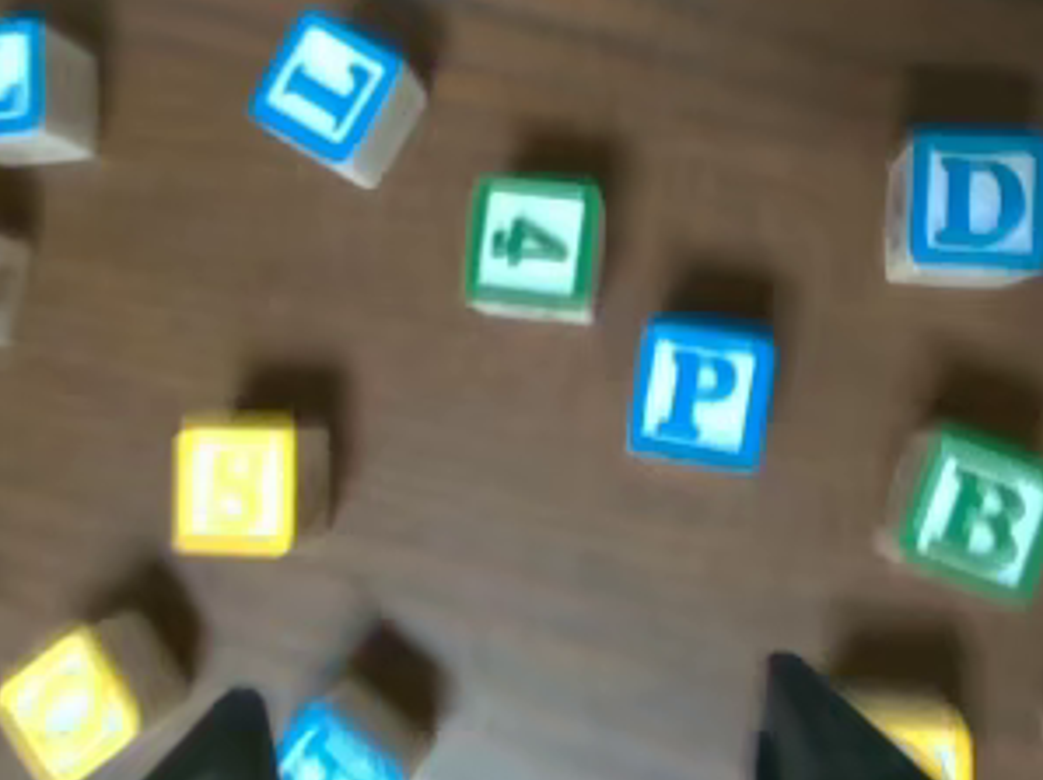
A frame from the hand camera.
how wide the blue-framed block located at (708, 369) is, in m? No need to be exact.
roughly 0.03m
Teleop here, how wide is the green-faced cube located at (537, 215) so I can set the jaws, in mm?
roughly 31mm
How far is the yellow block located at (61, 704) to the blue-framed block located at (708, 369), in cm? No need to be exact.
roughly 18cm
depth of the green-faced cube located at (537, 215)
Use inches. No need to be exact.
roughly 11in
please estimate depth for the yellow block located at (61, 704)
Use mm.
roughly 280mm
